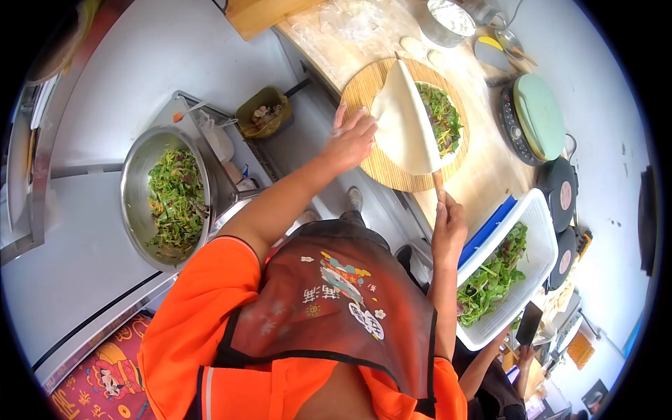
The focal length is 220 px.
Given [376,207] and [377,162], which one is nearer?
[377,162]

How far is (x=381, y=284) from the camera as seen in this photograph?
0.319 m

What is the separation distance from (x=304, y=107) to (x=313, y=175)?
105.1 cm

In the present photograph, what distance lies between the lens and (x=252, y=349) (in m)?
0.158

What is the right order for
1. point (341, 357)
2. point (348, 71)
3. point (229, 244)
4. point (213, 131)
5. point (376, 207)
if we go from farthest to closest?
point (376, 207), point (213, 131), point (348, 71), point (229, 244), point (341, 357)

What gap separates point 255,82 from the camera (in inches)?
33.54

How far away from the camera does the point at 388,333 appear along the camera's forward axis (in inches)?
9.49

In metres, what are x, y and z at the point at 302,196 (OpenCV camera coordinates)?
(-0.047, -0.045, 0.407)

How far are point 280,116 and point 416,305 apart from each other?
3.371 feet

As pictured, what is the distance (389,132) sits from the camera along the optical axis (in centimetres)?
45.9

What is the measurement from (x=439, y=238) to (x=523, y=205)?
310 mm

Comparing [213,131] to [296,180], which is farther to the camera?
[213,131]

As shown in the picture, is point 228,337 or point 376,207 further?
point 376,207

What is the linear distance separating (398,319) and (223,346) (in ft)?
0.733

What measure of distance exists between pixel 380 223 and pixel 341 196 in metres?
0.349

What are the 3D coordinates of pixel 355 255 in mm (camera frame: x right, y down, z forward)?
(49, 61, 364)

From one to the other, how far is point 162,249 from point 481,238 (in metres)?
0.942

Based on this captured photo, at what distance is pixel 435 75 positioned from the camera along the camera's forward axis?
1.439 feet

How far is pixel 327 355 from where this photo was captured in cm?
14.0

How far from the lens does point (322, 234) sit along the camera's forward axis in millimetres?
416

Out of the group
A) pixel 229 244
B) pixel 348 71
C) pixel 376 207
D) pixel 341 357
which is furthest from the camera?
pixel 376 207

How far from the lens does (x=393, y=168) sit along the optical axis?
49.8 centimetres

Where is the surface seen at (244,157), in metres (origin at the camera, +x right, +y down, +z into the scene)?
(-0.401, -0.303, 0.958)
